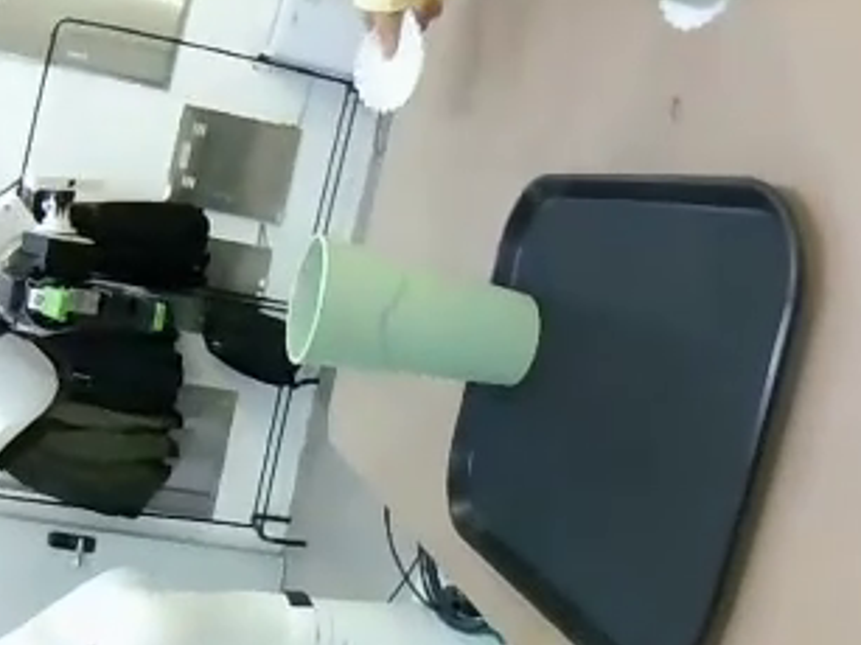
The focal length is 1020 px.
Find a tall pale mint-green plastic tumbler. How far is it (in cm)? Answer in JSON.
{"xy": [365, 312], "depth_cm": 63.0}
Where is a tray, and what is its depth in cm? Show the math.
Pixel: (601, 475)
Opposite edges: (566, 631), (677, 181)
Apparent size = √((677 − 566)² + (631 − 181)²) = 463 px
Real size ≈ 26.1 cm
Depth = focal length × real size / apparent size = 1020 × 26.1 / 463 = 57.5 cm
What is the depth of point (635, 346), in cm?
56.7
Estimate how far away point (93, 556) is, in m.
4.334
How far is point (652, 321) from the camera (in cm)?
55.5
